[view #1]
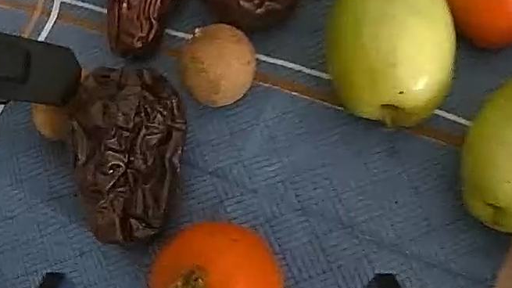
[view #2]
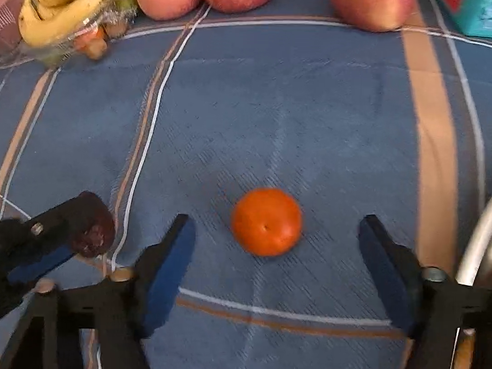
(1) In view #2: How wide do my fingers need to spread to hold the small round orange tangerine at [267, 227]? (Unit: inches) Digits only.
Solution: 1.5
